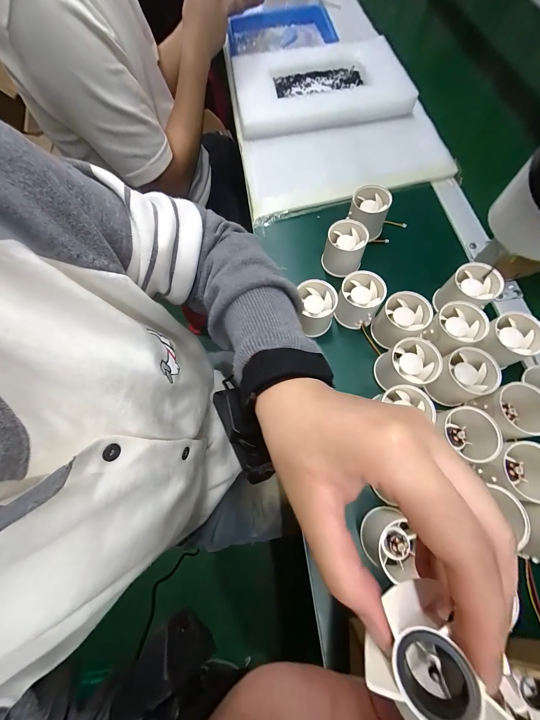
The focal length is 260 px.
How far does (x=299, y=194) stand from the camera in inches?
23.09

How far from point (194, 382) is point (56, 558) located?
0.515 ft

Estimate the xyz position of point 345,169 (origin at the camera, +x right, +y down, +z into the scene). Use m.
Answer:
(0.147, -0.369, 0.514)

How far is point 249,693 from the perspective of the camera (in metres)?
0.14

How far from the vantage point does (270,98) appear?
0.51 meters

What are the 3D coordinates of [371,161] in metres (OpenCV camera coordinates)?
(0.199, -0.390, 0.520)

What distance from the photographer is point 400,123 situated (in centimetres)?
46.6

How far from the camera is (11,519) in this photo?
0.12m

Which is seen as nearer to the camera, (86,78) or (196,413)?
(196,413)

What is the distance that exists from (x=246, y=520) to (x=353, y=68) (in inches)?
33.18

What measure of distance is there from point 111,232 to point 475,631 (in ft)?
0.88

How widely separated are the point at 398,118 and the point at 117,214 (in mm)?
530

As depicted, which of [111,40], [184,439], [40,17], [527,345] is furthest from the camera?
[111,40]

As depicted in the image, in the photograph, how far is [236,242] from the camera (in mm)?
234

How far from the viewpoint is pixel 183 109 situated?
2.077 feet

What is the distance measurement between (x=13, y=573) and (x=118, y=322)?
0.507 feet

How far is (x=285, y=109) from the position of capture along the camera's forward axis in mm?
492

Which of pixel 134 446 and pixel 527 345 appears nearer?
pixel 134 446

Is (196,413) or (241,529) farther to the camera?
(241,529)

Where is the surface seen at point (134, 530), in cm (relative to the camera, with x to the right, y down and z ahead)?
(-10.4, 13.0, 20.2)

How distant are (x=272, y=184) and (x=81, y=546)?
65.0 centimetres

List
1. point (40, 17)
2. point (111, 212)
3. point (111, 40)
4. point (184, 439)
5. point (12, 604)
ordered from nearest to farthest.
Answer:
1. point (12, 604)
2. point (111, 212)
3. point (184, 439)
4. point (40, 17)
5. point (111, 40)

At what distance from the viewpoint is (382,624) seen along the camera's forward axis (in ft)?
0.32
